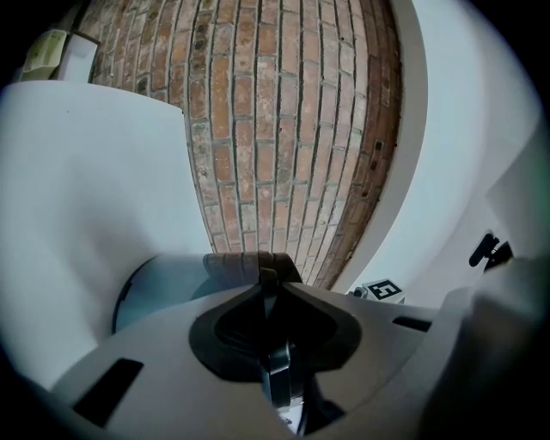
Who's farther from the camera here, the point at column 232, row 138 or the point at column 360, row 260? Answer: the point at column 360, row 260
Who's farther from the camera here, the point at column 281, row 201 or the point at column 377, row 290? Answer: the point at column 281, row 201
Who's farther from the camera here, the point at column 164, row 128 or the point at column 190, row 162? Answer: the point at column 190, row 162
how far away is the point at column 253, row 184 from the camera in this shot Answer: 37.1 cm
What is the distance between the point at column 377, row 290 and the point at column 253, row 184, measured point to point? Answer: 39.3 cm
